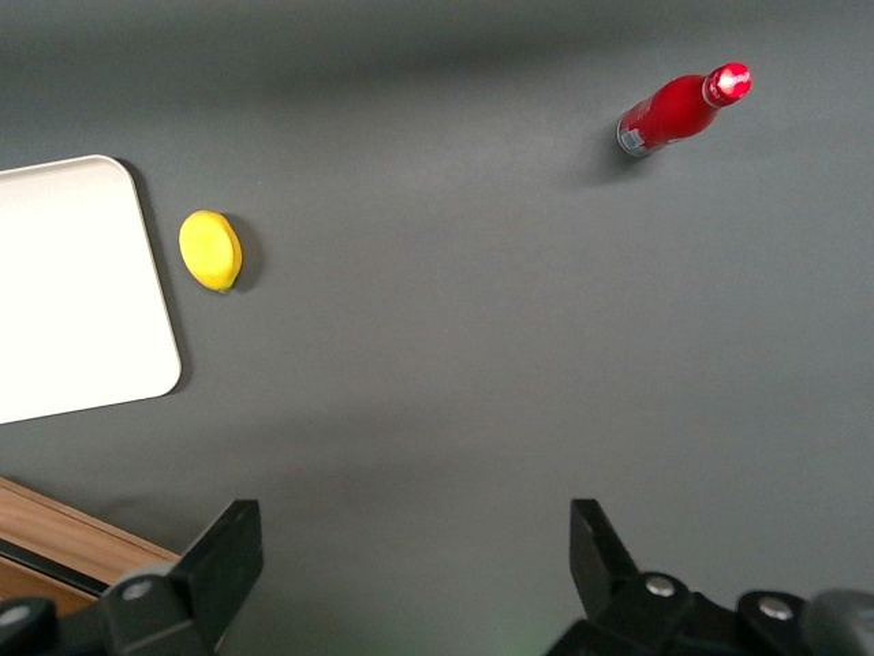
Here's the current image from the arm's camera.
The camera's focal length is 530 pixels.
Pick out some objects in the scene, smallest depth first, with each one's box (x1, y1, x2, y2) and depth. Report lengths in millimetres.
1. red bottle: [617, 63, 752, 157], 441 mm
2. yellow lemon: [179, 210, 242, 292], 543 mm
3. brown wooden box: [0, 478, 179, 615], 575 mm
4. white tray: [0, 156, 180, 424], 589 mm

